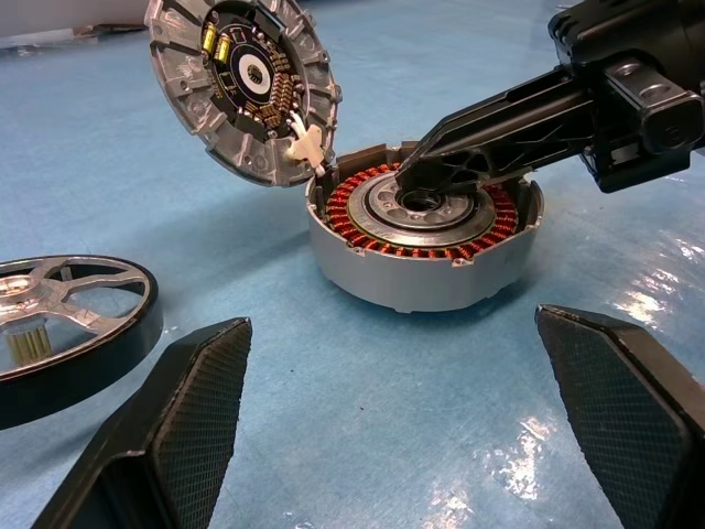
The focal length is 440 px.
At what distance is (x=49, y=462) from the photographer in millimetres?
129

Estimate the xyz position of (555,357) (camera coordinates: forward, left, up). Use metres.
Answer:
(0.096, -0.045, -0.020)

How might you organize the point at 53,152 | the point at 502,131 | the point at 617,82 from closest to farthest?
1. the point at 617,82
2. the point at 502,131
3. the point at 53,152

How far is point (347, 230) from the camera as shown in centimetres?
17.7

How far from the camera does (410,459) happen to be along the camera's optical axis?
13.7 centimetres

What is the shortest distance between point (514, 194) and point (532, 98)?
0.05 m

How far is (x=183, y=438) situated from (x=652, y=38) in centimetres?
16.5

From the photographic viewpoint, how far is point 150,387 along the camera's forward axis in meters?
0.07

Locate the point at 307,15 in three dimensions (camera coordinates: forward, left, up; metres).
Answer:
(0.178, 0.020, 0.107)

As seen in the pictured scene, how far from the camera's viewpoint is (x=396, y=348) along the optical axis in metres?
0.17

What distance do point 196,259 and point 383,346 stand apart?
0.324ft

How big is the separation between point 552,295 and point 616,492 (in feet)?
0.40

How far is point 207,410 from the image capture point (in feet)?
0.25

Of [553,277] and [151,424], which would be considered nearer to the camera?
[151,424]

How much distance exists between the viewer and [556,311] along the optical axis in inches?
3.71

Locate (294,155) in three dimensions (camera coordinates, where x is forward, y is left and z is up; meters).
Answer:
(0.179, 0.026, 0.048)

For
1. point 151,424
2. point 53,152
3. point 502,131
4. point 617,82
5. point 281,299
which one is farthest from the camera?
point 53,152

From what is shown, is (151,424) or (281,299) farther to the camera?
(281,299)

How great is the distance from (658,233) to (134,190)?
0.29 metres

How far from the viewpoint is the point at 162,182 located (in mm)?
253

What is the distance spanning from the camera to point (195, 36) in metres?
0.14

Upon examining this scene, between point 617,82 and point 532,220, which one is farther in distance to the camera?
point 532,220

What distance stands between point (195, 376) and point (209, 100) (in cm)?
11.3
